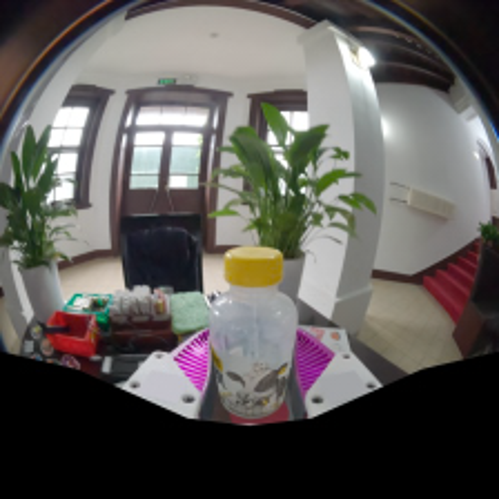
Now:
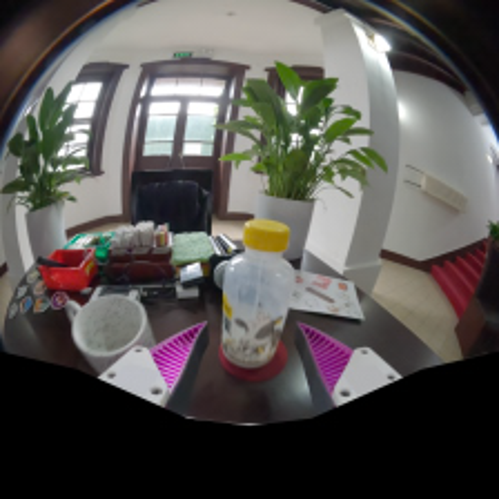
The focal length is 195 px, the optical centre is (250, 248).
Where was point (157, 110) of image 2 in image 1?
[142, 141]
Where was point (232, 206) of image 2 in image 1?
[220, 238]
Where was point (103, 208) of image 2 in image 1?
[93, 242]
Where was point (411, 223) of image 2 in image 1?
[399, 240]
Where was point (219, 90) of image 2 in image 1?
[203, 119]
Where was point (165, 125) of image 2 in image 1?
[151, 157]
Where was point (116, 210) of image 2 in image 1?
[106, 244]
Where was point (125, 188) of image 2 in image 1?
[114, 222]
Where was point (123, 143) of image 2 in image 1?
[110, 176]
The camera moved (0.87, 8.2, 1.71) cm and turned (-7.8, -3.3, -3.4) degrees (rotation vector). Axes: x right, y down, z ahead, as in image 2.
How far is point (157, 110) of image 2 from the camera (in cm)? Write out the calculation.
Same point in image 1: (142, 141)
Lens distortion: too large to triangulate
Depth ≈ 243.8 cm
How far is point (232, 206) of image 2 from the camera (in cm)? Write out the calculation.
Same point in image 1: (220, 238)
Lens distortion: small
Without the rotation = (220, 238) rotated by (7.8, 3.3, 3.4) degrees = (232, 210)
Disparity in y = 210 - 206 = 4 px, too small to triangulate
Depth ≈ 327.9 cm
